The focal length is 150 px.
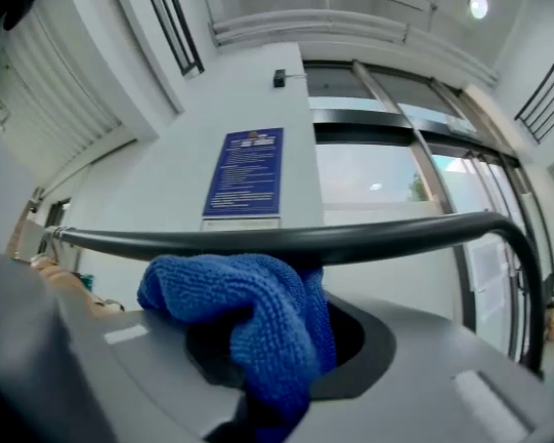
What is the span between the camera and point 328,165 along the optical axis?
1000mm

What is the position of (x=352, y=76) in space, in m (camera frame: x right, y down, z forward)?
(1.117, -2.256, 1.634)

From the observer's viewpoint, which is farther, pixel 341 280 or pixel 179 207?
pixel 341 280

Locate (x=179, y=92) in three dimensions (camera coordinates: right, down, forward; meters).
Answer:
(-0.767, -0.937, 0.858)

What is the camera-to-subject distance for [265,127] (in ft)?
2.271

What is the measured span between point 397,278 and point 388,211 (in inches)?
16.04

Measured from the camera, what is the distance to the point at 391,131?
0.934 metres

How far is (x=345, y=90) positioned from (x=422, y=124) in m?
1.157

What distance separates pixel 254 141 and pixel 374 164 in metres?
0.871

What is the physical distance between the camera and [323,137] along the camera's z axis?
1.060 metres

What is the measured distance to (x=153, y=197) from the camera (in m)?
0.672

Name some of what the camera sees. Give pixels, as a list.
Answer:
- pole (380, 236)
- cloth (257, 309)

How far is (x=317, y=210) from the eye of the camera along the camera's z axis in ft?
1.678

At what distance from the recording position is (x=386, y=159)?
953 millimetres

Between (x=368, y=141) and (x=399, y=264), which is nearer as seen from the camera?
(x=399, y=264)

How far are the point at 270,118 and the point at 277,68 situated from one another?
0.840 m

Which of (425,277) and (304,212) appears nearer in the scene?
(304,212)

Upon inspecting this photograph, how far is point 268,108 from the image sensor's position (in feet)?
2.475
